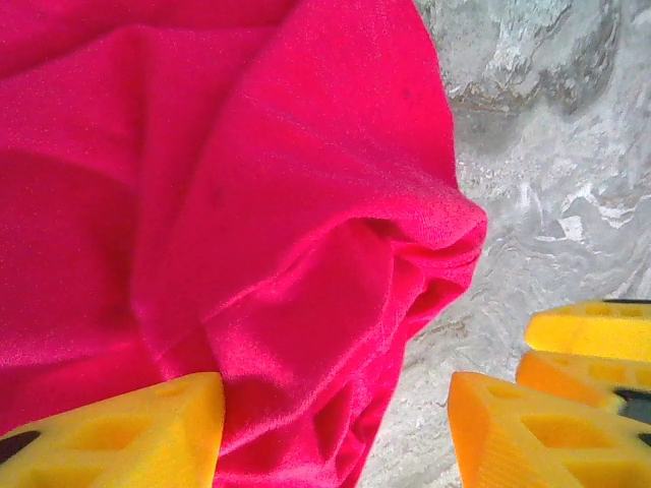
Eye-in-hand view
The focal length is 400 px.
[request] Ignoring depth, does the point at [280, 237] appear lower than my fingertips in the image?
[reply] No.
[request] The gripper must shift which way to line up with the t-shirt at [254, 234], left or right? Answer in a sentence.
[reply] Measured against the claw, the t-shirt at [254, 234] lies left.
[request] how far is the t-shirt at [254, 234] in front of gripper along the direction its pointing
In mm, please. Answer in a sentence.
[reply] The fingertips would draw level with the t-shirt at [254, 234] after a forward move of 33 millimeters.
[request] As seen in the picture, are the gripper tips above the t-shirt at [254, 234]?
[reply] No.
